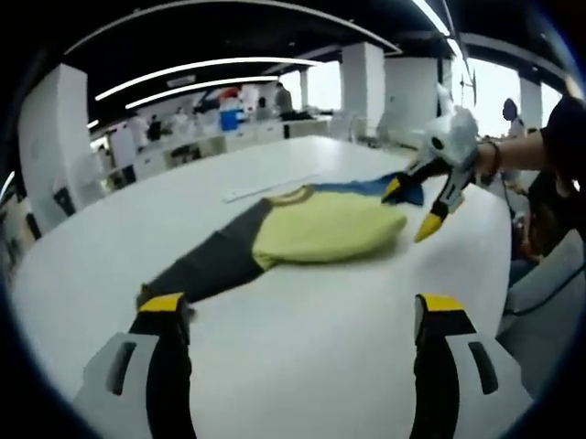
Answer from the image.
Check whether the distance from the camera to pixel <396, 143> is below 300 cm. nope
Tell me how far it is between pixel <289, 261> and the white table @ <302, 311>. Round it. approximately 9 cm
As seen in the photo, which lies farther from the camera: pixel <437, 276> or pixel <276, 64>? pixel <276, 64>
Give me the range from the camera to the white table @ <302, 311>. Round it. approximately 21 cm
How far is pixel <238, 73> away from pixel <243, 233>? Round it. approximately 666 cm
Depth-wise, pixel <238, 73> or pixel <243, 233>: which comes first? pixel <243, 233>
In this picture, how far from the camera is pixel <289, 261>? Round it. approximately 28 cm
